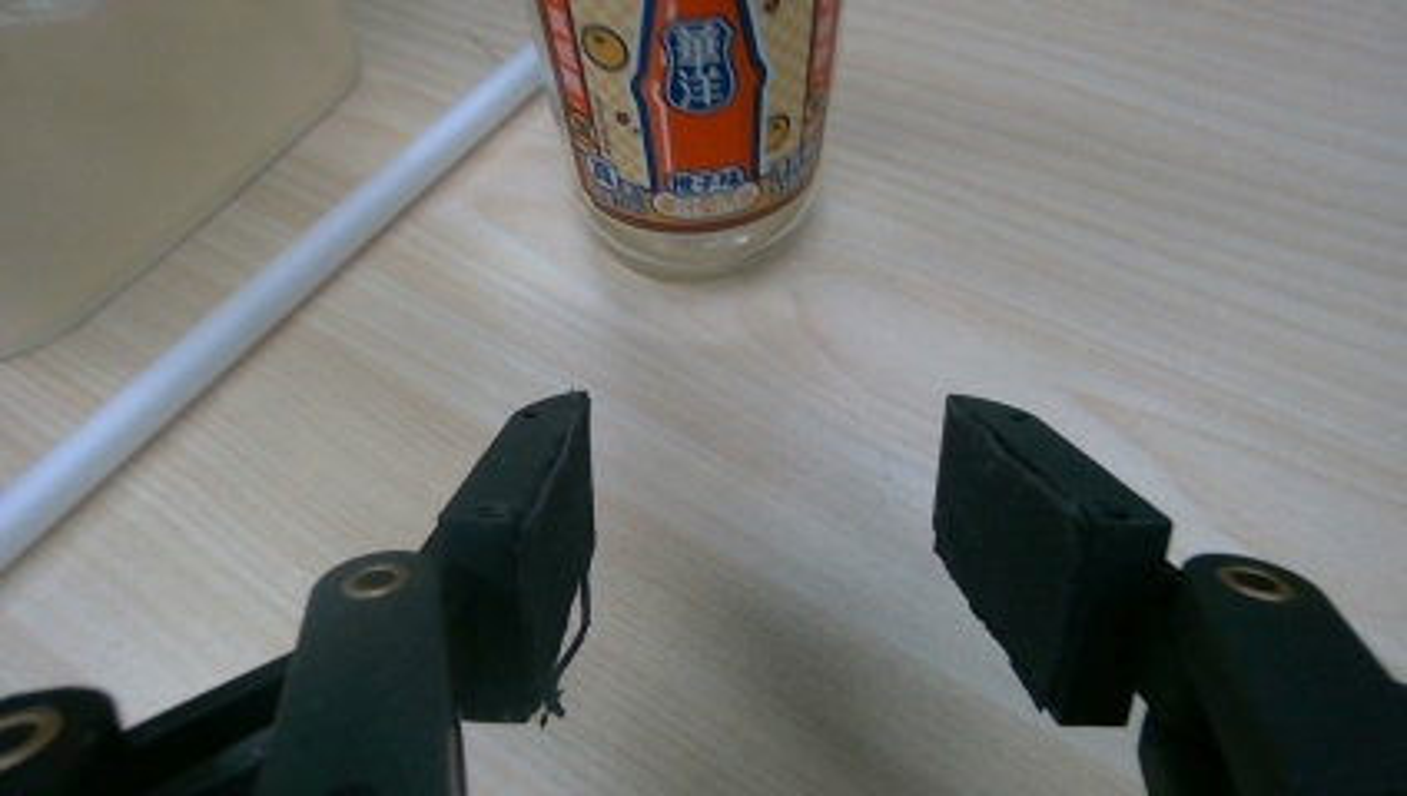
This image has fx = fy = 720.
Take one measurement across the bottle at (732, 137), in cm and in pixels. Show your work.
Real size ≈ 5.1 cm
Edges: (569, 137), (821, 137)
Apparent size = 821 - 569 = 252 px
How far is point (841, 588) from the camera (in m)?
0.14
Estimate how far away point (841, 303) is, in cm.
17.3
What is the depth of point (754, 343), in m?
0.17
